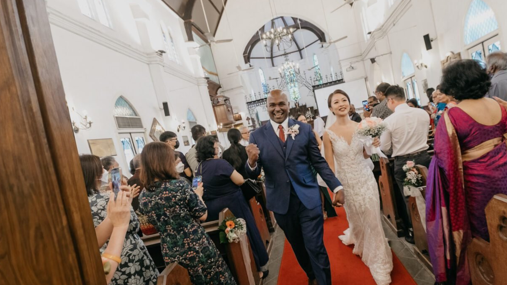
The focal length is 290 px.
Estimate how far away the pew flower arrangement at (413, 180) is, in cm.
288.7
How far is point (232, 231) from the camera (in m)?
2.660
